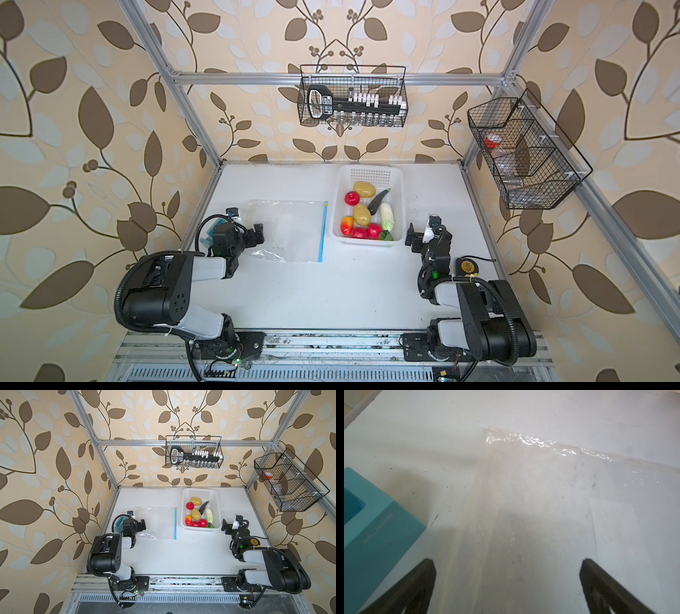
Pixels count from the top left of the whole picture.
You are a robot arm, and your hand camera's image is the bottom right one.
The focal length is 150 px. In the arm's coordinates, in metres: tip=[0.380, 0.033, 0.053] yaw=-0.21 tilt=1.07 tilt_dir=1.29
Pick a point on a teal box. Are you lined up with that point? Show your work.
Teal box: at (352, 545)
Spot straight below the gripper: (501, 574)
Error right in the picture: about -0.088 m
Error up in the picture: about 0.010 m
Picture right, in the arm's axes = (cos(yaw), sin(yaw)) = (cos(-0.21), sin(-0.21)) = (0.978, -0.208)
Picture up, in the arm's axes = (-sin(yaw), cos(yaw)) = (0.208, 0.978)
Move = error right * picture right + error up * picture up = -0.088 * (0.978, -0.208) + 0.010 * (0.208, 0.978) = (-0.084, 0.028) m
Target = tip + move = (0.380, 0.033) + (-0.084, 0.028) = (0.296, 0.061) m
Distance to move = sqrt((-0.084)^2 + 0.028^2) = 0.089 m
Lined up (within 0.02 m)? 0.089 >= 0.02, so no
